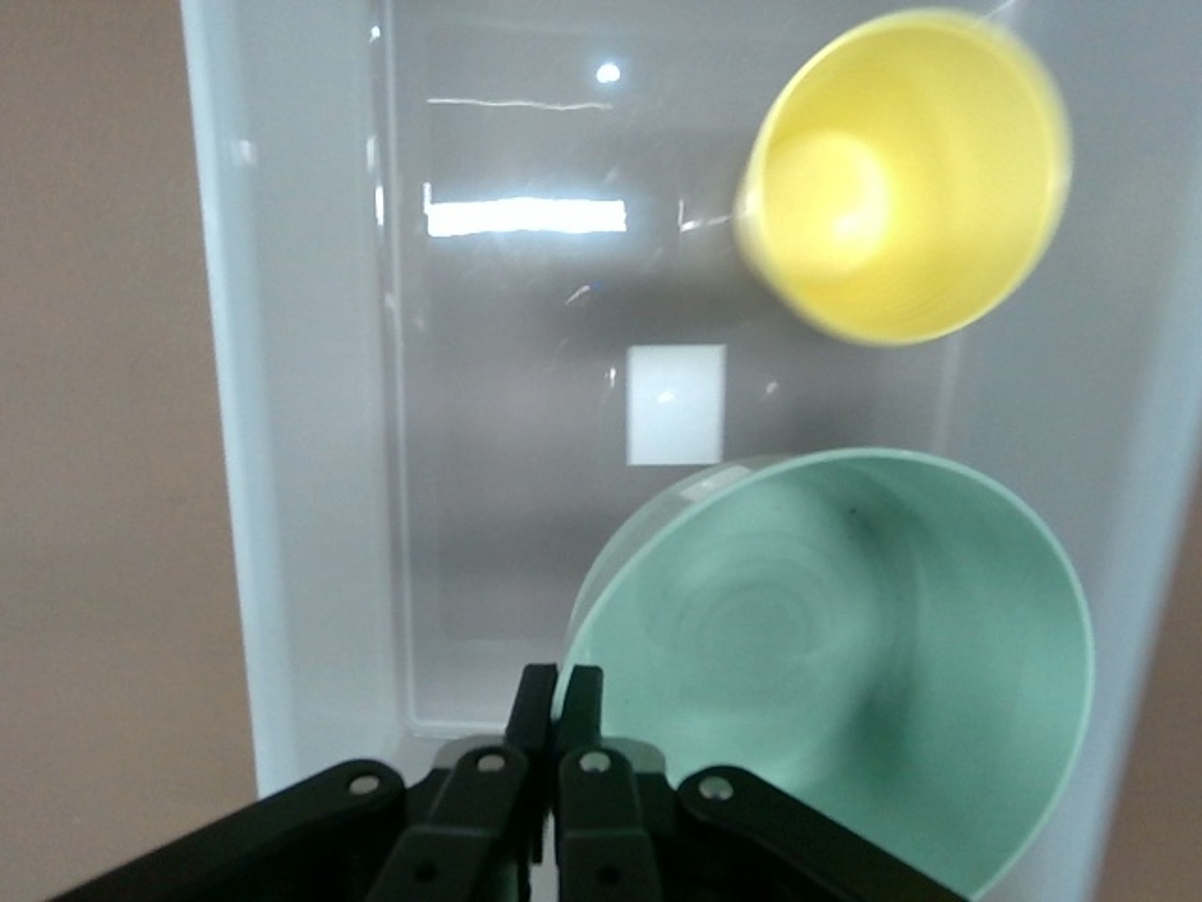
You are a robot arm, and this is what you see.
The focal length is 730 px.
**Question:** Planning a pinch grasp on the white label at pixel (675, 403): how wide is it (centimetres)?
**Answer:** 3.7 centimetres

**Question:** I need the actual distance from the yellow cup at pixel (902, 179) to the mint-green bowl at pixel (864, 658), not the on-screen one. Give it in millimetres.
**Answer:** 159 millimetres

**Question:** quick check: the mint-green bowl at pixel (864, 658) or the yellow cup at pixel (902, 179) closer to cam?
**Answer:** the mint-green bowl

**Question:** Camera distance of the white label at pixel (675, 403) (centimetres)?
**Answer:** 27.9 centimetres

